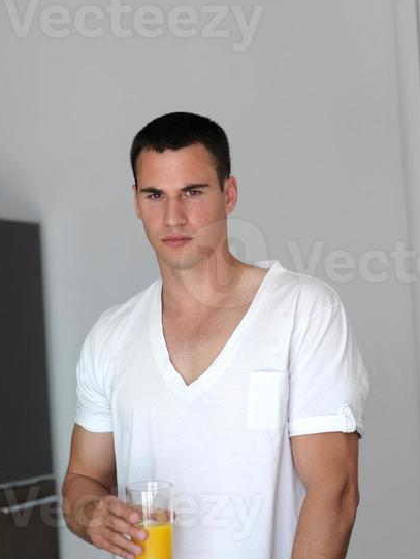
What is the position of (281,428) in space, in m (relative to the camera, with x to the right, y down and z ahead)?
(0.12, 0.24, 2.23)

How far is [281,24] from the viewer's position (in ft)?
13.1

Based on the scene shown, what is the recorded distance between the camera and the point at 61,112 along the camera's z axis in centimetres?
424

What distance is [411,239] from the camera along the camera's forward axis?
3.89 metres

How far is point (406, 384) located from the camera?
3869 mm

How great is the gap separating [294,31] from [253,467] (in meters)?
2.04

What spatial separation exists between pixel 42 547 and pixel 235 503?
1.98 meters

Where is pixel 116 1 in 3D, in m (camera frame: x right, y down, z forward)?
(-0.29, -0.85, 4.16)

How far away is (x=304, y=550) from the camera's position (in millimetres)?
2128

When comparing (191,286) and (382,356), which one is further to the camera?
(382,356)

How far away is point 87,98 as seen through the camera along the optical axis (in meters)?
4.21

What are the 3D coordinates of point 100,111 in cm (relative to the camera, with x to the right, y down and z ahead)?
(-34, -52, 419)

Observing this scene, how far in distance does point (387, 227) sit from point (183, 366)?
170 centimetres

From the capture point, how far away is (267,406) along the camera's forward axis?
2220 mm

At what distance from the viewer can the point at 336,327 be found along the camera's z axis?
2.24 meters

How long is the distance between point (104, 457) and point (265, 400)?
404mm

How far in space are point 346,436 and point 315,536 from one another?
0.59 ft

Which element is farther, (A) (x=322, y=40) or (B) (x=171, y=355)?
(A) (x=322, y=40)

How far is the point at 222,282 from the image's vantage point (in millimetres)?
2341

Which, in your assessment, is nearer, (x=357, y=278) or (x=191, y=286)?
(x=191, y=286)

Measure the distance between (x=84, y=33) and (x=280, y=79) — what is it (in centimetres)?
66
